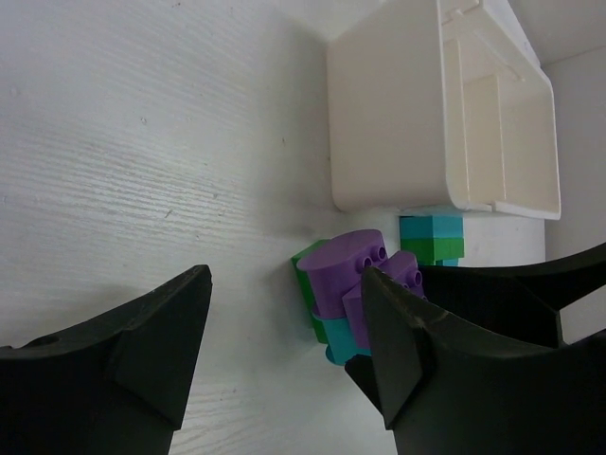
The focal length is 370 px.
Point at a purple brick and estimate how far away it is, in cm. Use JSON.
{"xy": [335, 265], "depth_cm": 20.1}
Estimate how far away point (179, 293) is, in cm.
11.1
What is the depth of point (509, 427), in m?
0.053
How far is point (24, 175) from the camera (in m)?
0.141
